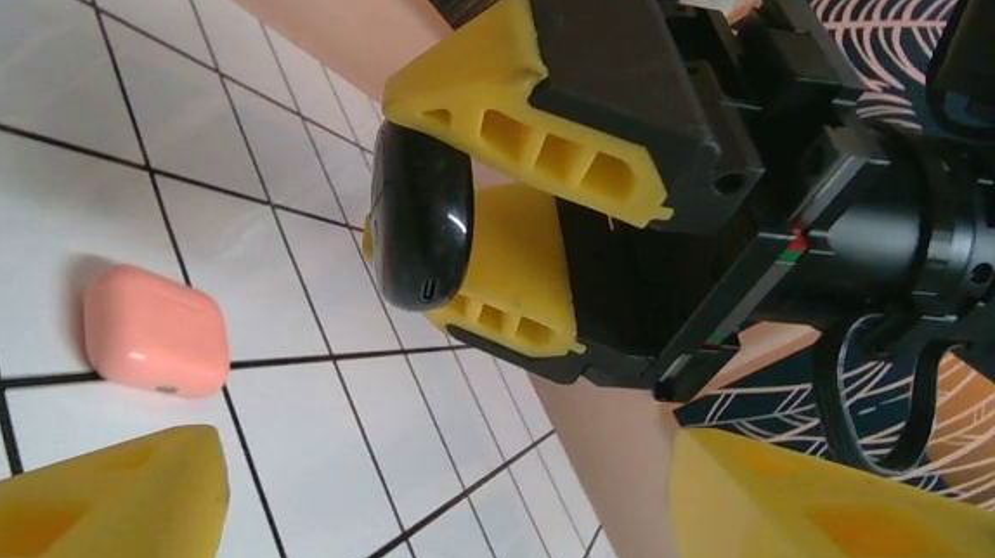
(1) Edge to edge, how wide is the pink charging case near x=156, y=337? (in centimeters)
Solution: ~5.5 centimeters
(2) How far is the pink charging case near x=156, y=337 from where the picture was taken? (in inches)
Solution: ~9.4 inches
